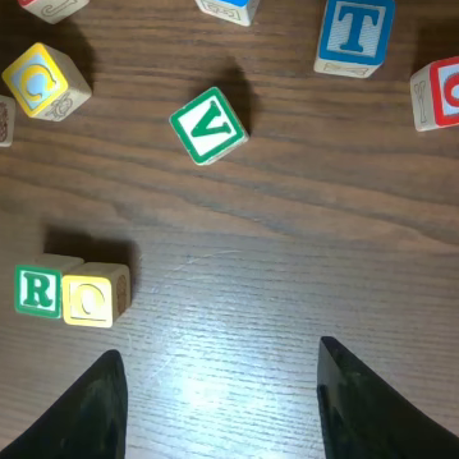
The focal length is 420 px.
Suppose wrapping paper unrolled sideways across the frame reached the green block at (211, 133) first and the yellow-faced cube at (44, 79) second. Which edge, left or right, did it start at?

Right.

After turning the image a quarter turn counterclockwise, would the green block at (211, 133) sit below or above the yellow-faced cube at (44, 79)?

Above.

